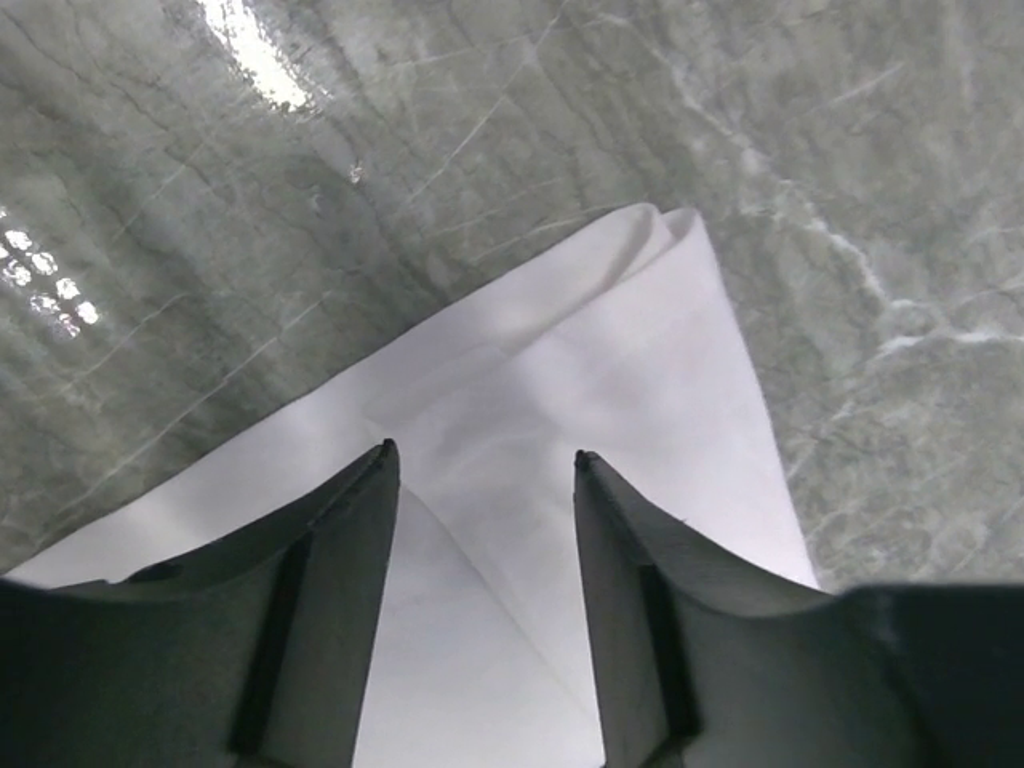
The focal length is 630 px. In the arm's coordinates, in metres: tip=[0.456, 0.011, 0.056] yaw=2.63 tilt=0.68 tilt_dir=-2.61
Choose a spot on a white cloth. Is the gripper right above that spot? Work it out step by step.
White cloth: at (602, 348)
Spot straight below the gripper: (441, 410)
Gap right in the image ~ 0.051 m
Gap up in the image ~ 0.015 m
Image right, in the arm's axes = (cos(yaw), sin(yaw)) = (cos(2.63), sin(2.63)) = (-0.872, 0.490)
Image up, in the arm's axes = (-sin(yaw), cos(yaw)) = (-0.490, -0.872)
Move = gap right * image right + gap up * image up = 0.051 * (-0.872, 0.490) + 0.015 * (-0.490, -0.872) = (-0.052, 0.012) m
New position = tip + move = (0.456, 0.011) + (-0.052, 0.012) = (0.404, 0.023) m
Length of the move = sqrt((-0.052)**2 + 0.012**2) = 0.053 m
Lined up (within 0.02 m)? 0.053 >= 0.02, so no
